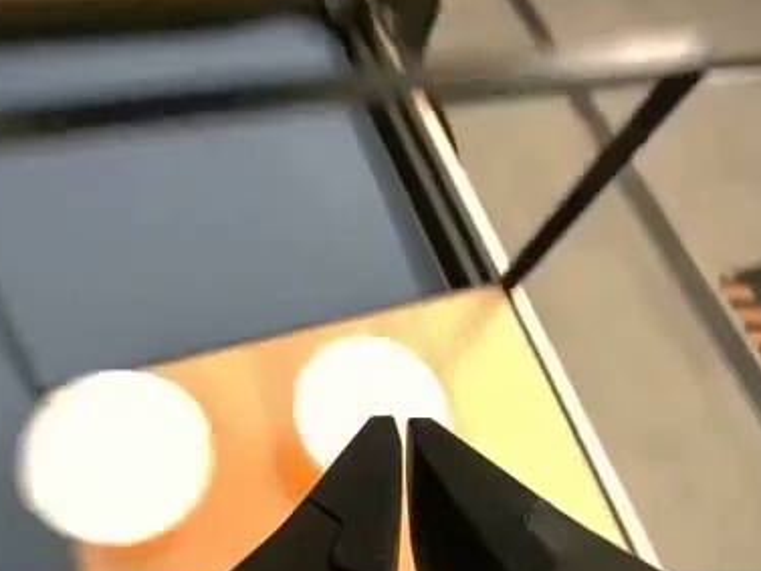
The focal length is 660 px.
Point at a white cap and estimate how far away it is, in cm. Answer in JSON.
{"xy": [118, 442], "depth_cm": 17.1}
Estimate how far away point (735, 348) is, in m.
1.457
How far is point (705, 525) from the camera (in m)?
1.254
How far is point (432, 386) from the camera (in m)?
0.200
